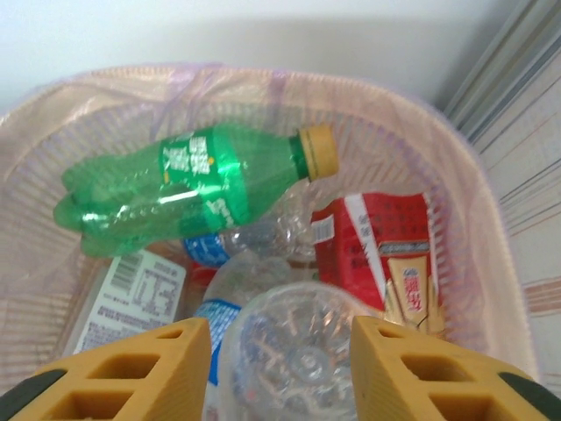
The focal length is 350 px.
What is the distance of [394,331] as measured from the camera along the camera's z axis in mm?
80

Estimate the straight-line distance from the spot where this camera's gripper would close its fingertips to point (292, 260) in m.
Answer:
0.129

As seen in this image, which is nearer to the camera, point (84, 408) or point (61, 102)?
point (84, 408)

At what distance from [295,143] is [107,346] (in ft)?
0.507

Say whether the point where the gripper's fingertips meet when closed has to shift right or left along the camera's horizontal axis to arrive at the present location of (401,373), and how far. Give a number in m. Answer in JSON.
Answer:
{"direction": "right", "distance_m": 0.022}

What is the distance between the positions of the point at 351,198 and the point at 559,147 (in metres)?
0.288

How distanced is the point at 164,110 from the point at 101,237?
0.083 meters

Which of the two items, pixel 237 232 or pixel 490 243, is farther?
pixel 237 232

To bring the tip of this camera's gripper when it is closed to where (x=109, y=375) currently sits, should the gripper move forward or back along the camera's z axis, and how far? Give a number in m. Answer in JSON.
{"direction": "back", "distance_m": 0.025}

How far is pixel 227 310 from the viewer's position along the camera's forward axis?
190 mm

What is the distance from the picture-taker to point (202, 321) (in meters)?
0.086

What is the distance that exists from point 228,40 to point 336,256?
1.240 ft

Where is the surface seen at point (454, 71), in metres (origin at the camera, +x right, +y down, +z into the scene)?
(0.252, -0.196, 0.490)

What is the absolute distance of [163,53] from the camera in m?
0.466

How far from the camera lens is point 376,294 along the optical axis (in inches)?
6.26

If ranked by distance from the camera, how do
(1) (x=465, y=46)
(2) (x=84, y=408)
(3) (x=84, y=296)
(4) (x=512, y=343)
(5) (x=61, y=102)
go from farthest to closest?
1. (1) (x=465, y=46)
2. (3) (x=84, y=296)
3. (5) (x=61, y=102)
4. (4) (x=512, y=343)
5. (2) (x=84, y=408)

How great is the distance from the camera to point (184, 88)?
18.8cm

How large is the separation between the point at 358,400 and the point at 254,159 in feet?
0.448

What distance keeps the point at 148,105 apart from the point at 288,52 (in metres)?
0.320

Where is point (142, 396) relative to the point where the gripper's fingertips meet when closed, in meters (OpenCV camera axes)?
(-0.023, -0.003, -0.038)

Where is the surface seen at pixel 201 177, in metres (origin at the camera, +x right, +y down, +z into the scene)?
(-0.041, -0.016, 0.182)

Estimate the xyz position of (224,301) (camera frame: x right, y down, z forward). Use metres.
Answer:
(-0.030, 0.053, 0.196)

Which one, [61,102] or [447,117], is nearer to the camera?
[61,102]

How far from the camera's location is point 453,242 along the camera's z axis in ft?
0.520

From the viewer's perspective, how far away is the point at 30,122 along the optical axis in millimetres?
175

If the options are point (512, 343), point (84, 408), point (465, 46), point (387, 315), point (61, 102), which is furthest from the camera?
point (465, 46)

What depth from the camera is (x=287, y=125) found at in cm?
20.7
